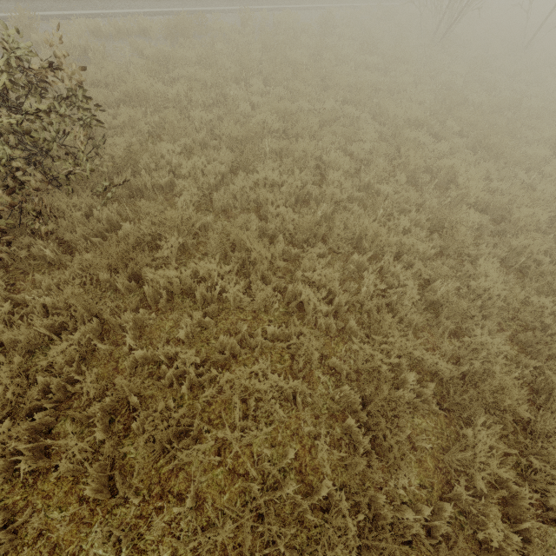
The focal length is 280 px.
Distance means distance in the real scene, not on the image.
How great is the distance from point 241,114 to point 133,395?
22.5 ft

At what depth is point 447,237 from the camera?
499 centimetres

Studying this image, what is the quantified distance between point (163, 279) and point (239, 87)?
695 cm

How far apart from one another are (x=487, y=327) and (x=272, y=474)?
369 centimetres

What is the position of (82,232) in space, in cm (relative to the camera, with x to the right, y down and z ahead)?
(-288, -67, 411)

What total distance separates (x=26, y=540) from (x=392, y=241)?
538cm

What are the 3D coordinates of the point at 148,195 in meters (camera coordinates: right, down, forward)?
(-2.36, -1.52, 5.08)

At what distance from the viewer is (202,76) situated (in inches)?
288

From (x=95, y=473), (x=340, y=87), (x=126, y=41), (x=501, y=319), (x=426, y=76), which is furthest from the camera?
(x=426, y=76)

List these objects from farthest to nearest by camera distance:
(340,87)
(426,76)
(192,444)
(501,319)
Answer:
(426,76) → (340,87) → (501,319) → (192,444)

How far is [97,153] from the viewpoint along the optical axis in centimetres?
493

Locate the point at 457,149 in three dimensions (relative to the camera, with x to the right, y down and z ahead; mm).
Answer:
(4540, -3243, 7035)

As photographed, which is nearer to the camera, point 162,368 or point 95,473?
point 95,473

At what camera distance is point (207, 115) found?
6.48 meters

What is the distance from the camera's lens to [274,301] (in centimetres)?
380

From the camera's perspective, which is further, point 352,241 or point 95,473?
point 352,241

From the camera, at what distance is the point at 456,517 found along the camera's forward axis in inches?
114

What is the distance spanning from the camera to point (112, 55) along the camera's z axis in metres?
8.25

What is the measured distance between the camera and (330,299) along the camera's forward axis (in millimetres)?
4312

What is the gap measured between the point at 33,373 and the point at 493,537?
4861 mm

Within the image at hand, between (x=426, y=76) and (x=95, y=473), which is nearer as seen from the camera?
(x=95, y=473)

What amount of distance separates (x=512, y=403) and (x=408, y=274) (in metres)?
1.99

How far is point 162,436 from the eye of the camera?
8.96 ft
